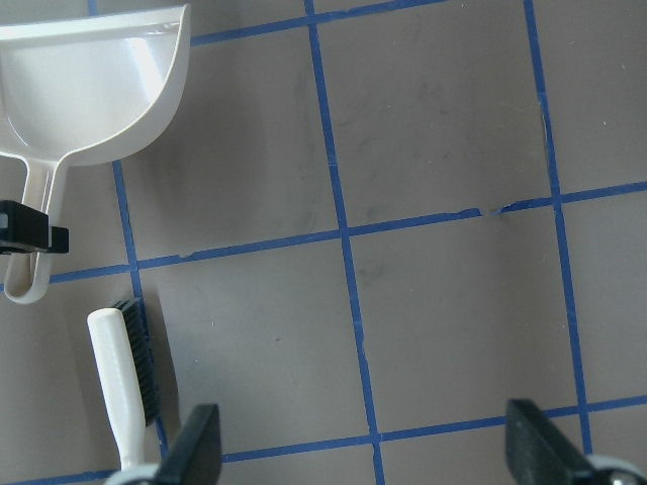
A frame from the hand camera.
Distance from pixel x=45, y=423 to pixel x=455, y=92 in centimetres? A rough figure will do. Answer in JSON.
Answer: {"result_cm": 61}
Calculate the distance from pixel x=37, y=199 to pixel x=9, y=181. Use centimetres. A rough figure will do. Answer in JSON.
Answer: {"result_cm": 17}
Estimate the distance that separates pixel x=431, y=119 and pixel x=532, y=301. Use centimetres. A rough figure will do. Answer in JSON.
Answer: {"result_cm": 23}
What is the distance between the camera and pixel x=9, y=181 in centimetres? A rough figure will do. Answer in JSON.
Answer: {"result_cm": 54}
Work out how far pixel x=455, y=92 is from the camera's viewpoint. Use centimetres. A rough figure will do. Answer in JSON.
Answer: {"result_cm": 51}
Of pixel x=532, y=301 and pixel x=37, y=199, which is a longer way from the camera? Answer in JSON.
Answer: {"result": "pixel x=532, y=301"}
Report the depth value at pixel x=45, y=423. Use centimetres. A rough figure will do. Answer in JSON.
Answer: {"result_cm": 55}
Under 30 cm from the camera, pixel x=431, y=119? Answer in JSON.
Answer: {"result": false}
